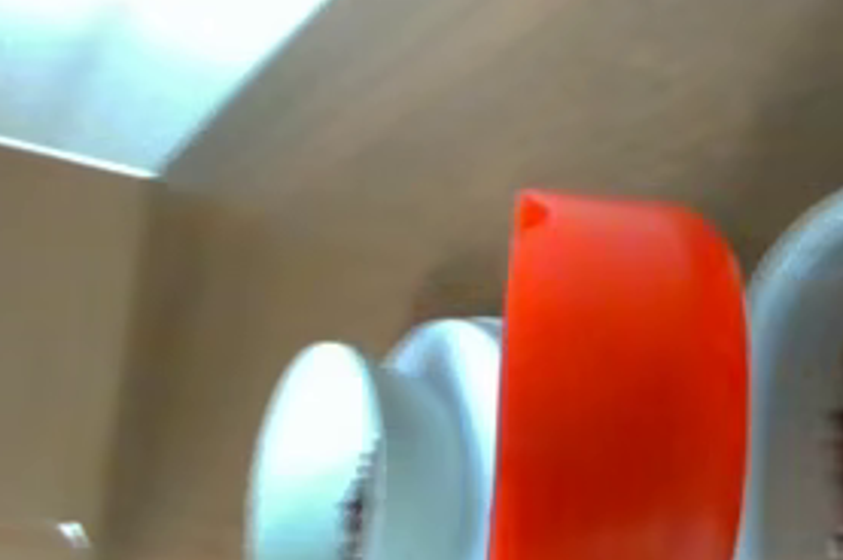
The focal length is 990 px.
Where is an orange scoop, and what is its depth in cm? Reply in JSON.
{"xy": [619, 458], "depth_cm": 9.8}
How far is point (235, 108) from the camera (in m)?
0.916
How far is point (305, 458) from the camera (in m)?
0.430
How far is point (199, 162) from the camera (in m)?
0.998
